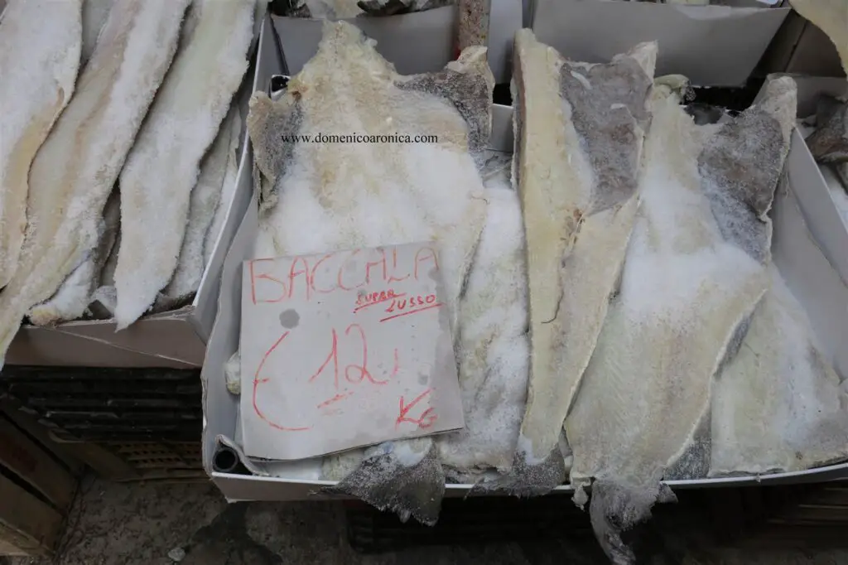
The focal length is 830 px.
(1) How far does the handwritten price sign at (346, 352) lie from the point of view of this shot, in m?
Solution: Estimated at 0.854 m.
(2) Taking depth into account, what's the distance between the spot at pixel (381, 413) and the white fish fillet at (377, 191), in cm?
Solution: That's roughly 26.7 cm.
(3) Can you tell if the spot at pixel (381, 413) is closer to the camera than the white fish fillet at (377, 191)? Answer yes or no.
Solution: yes
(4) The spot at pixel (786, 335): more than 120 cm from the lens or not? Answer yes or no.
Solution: no
